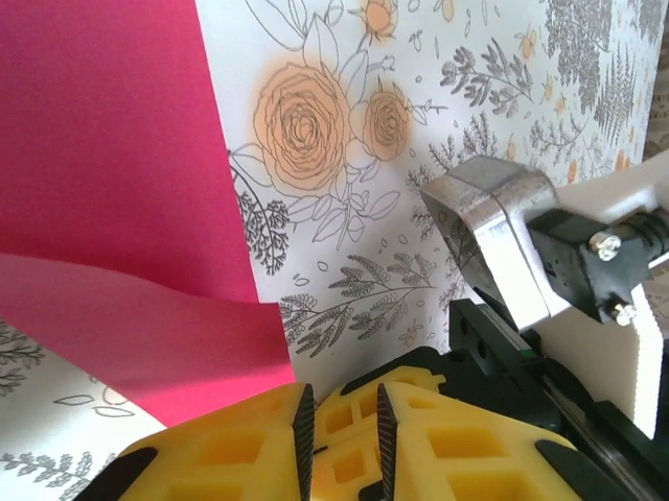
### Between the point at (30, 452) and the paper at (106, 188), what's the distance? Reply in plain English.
I'd say 6.1cm.

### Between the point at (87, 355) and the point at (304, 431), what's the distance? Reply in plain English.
I'd say 5.3cm.

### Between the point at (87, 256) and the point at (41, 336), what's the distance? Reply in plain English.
I'd say 1.9cm.

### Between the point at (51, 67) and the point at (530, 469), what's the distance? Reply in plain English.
I'd say 10.9cm.

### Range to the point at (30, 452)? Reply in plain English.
It's 8.9cm away.

